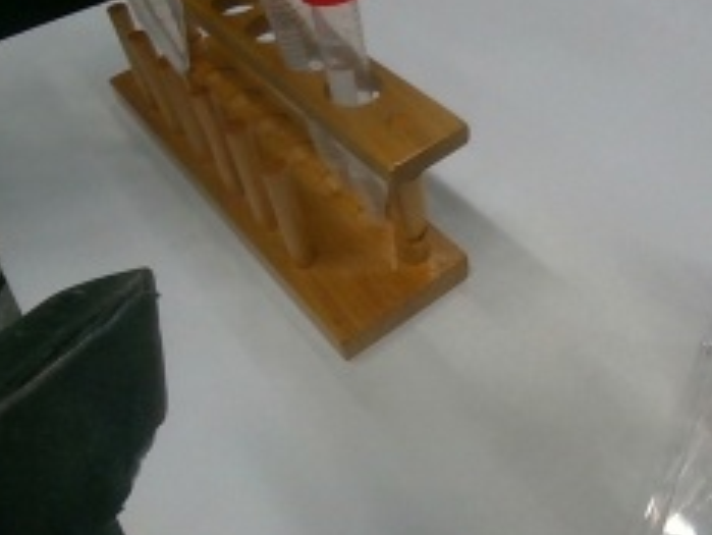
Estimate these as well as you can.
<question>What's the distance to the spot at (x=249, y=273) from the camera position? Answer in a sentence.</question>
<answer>It's roughly 31.1 cm from the lens.</answer>
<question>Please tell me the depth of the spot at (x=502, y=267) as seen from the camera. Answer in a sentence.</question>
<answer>The camera is 29.5 cm from the spot at (x=502, y=267).</answer>
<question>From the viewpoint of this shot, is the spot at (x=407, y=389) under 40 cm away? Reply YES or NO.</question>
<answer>YES</answer>
